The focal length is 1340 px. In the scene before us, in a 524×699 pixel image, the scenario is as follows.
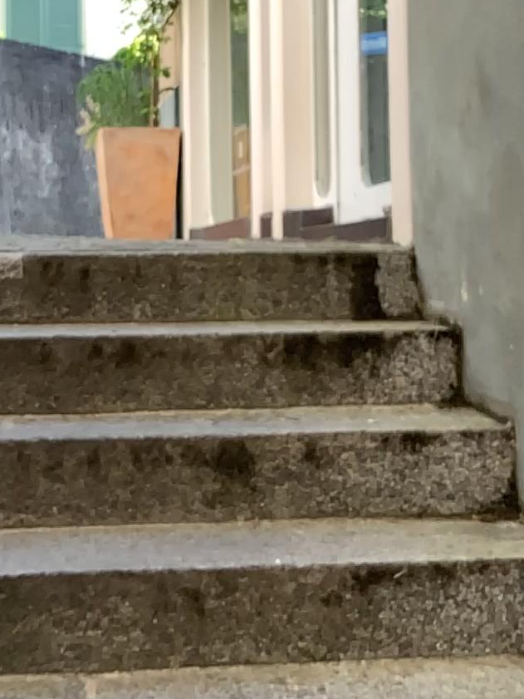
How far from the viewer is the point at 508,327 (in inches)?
101

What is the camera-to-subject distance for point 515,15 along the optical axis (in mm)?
2467

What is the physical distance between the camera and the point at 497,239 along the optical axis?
262cm

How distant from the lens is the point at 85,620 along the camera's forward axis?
2171 mm

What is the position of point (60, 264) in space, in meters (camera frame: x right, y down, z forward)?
(-0.46, -0.19, 3.02)

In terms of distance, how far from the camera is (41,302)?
2914mm

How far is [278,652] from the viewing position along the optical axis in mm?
2168

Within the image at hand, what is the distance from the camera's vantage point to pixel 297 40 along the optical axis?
4.52 metres

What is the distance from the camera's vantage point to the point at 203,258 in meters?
3.08

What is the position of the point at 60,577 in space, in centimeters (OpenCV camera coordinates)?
(-32, 36, 219)

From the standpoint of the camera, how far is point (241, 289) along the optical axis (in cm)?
301

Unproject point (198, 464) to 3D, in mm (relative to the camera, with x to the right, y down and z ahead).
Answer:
(-120, 210, 2506)
